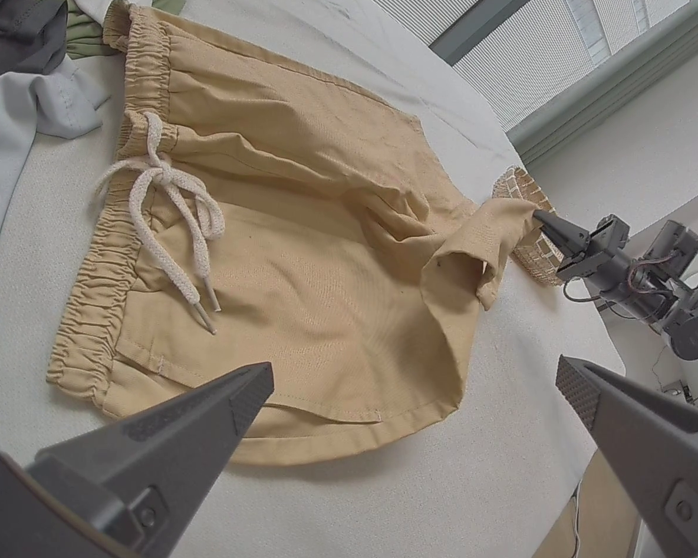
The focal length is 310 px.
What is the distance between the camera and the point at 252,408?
0.10 m

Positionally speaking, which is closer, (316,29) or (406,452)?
(406,452)

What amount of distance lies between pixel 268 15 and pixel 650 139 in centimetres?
210.5

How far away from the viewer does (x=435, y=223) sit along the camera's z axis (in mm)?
392

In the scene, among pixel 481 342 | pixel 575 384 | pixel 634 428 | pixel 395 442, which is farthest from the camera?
pixel 481 342

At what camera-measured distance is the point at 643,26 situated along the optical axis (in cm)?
78.6

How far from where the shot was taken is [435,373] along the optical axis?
259mm

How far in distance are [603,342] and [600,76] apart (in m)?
1.47

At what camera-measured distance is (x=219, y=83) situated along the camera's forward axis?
0.576ft

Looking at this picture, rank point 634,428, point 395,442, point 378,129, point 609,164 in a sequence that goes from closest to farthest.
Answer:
point 634,428
point 395,442
point 378,129
point 609,164

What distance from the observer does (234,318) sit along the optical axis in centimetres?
18.7

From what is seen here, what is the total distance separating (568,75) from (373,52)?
1.49 meters

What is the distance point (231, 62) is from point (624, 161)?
6.937 ft

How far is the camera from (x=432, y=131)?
1.738 feet

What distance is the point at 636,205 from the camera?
1257mm

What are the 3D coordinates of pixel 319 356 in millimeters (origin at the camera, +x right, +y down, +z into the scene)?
(-21, 54, 217)

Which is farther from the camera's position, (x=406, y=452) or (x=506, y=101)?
(x=506, y=101)

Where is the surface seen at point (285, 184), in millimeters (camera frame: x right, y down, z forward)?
(-53, -74, 236)

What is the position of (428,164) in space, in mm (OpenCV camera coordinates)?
(117, -169, 419)

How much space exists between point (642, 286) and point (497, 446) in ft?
0.84

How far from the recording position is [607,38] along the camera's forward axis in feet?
2.99

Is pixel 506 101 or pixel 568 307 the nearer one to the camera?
pixel 568 307

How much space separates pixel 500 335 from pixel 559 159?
6.164ft
